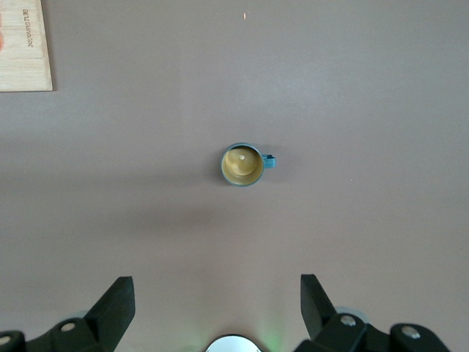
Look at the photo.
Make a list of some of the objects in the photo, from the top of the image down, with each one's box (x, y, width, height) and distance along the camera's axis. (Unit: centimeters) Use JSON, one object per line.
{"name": "light wooden board", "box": [0, 0, 52, 92], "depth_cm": 57.9}
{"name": "blue mug", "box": [221, 143, 55, 44], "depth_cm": 62.1}

